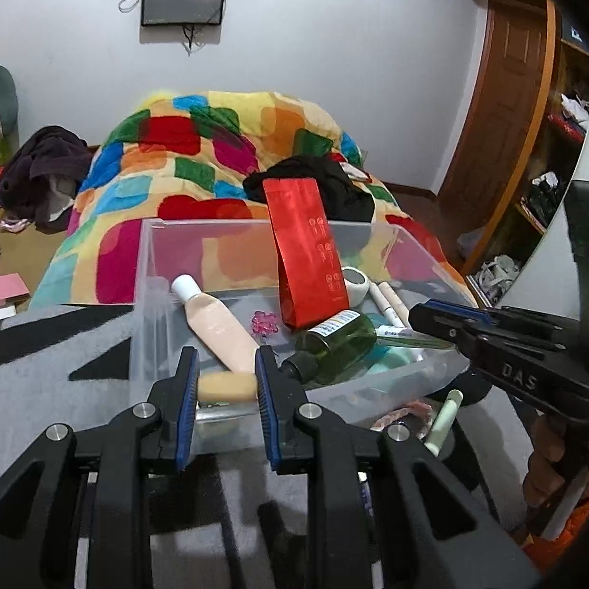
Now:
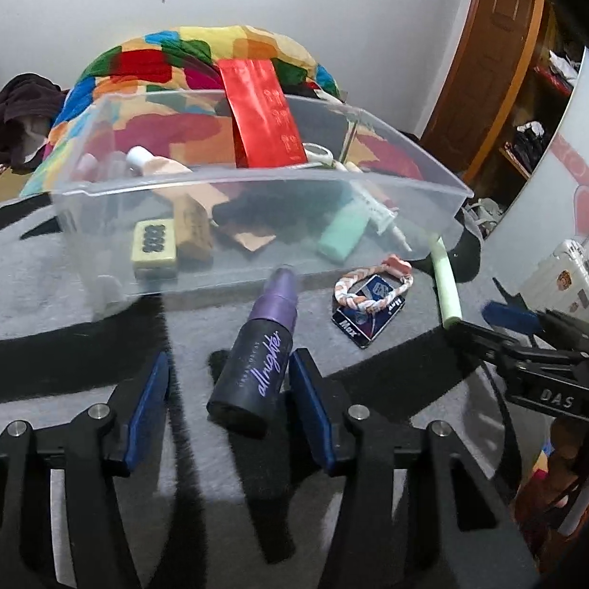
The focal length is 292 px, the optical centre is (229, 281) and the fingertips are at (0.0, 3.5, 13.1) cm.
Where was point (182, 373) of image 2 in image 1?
[235, 523]
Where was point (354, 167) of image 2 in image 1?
[388, 287]
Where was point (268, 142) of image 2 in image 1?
[313, 284]
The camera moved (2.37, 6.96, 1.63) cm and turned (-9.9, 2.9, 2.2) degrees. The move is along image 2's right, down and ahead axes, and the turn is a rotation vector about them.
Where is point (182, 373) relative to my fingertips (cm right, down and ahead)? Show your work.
Match in image 1: (235, 523)
Lens distortion: too large to triangulate
Estimated depth ≈ 12.8 cm
Right of the camera ≈ -2.1 cm
Down from the camera ≈ 4.2 cm
From the fingertips = (right, down, depth) − fingertips = (-2.1, 4.2, 12.8) − (0.0, 3.5, 13.1) = (-2.1, 0.7, -0.3) cm
Between the fingers? maybe
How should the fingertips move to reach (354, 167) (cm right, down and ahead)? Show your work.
Match in image 1: (388, 287)
Lens distortion: too large to triangulate
Estimated depth ≈ 26.7 cm
Right of the camera ≈ 13.1 cm
Down from the camera ≈ -11.9 cm
From the fingertips = (right, down, depth) − fingertips = (13.1, -11.9, 26.7) − (0.0, 3.5, 13.1) = (13.1, -15.4, 13.6) cm
Between the fingers? no
